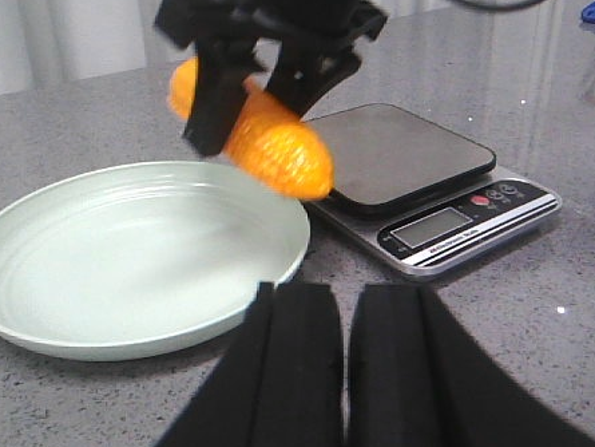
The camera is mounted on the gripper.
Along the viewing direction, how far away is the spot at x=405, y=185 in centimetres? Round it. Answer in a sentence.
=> From the lens, the spot at x=405, y=185 is about 43 cm away.
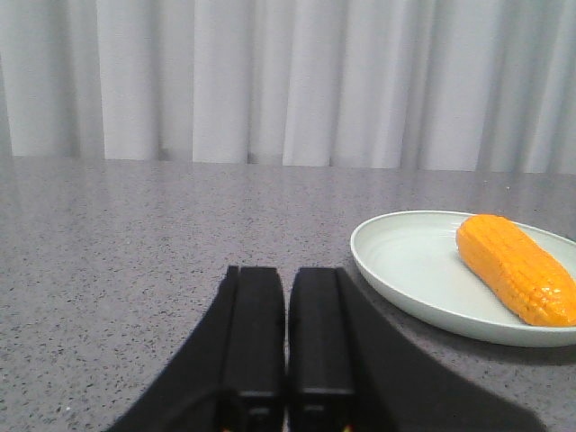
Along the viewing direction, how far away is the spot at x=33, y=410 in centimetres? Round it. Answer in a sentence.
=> From the lens, the spot at x=33, y=410 is about 21 cm away.
